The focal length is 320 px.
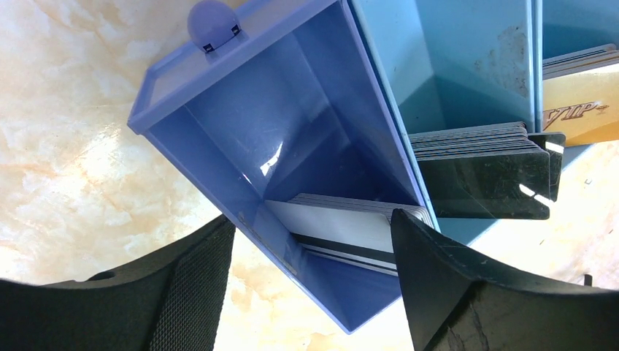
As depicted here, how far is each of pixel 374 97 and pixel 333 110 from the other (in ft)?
0.237

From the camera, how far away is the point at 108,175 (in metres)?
0.161

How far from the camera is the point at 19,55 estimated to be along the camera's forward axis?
0.419 ft

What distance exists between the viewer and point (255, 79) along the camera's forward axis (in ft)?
0.543

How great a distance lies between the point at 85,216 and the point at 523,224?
1.364 ft

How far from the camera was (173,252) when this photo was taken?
9.3 centimetres

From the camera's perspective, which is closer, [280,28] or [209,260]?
[280,28]

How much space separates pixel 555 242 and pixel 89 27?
0.535 m

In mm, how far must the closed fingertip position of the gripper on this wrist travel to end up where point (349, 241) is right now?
50

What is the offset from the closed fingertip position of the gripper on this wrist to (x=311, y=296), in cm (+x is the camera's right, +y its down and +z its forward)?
(-0.2, 4.1, 0.7)

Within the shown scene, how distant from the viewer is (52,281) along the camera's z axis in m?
0.174

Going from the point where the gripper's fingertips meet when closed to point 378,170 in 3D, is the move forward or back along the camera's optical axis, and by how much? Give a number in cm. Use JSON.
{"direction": "forward", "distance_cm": 3.6}

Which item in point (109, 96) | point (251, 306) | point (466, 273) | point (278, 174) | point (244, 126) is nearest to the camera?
point (466, 273)

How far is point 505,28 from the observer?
143mm

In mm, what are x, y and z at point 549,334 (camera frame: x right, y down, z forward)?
(39, 27, 52)

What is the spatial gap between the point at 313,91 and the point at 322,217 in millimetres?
72

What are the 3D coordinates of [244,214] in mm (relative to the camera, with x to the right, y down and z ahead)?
(-29, 16, 131)

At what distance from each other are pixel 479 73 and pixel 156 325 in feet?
0.613

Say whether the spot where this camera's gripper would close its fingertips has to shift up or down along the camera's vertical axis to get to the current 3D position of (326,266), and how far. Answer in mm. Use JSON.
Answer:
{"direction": "down", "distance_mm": 45}

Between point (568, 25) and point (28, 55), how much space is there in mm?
281

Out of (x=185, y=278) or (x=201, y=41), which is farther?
(x=201, y=41)

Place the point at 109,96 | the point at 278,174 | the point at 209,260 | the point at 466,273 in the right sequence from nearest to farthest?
1. the point at 466,273
2. the point at 209,260
3. the point at 109,96
4. the point at 278,174

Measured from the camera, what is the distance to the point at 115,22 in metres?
0.135

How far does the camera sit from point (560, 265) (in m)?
0.468

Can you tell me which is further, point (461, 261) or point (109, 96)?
point (109, 96)

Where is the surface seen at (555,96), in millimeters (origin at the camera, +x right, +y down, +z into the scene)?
(142, -47, 184)

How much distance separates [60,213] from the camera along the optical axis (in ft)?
0.526
